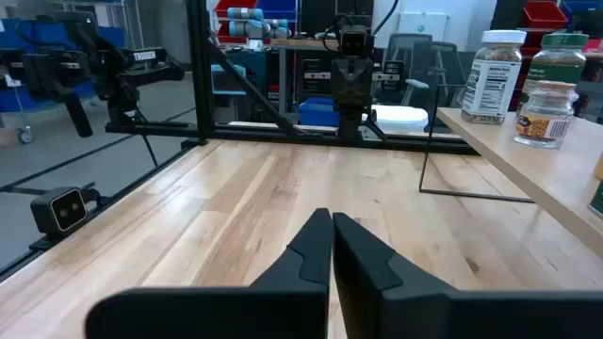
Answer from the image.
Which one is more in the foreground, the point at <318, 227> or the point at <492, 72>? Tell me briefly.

Going with the point at <318, 227>.

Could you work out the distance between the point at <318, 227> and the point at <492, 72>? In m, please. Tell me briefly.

I'd say 0.37 meters.

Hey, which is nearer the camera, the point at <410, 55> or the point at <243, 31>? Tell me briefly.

The point at <243, 31> is closest.

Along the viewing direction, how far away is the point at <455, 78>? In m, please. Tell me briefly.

That's 3.40 meters.

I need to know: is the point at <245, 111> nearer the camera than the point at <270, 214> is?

nope

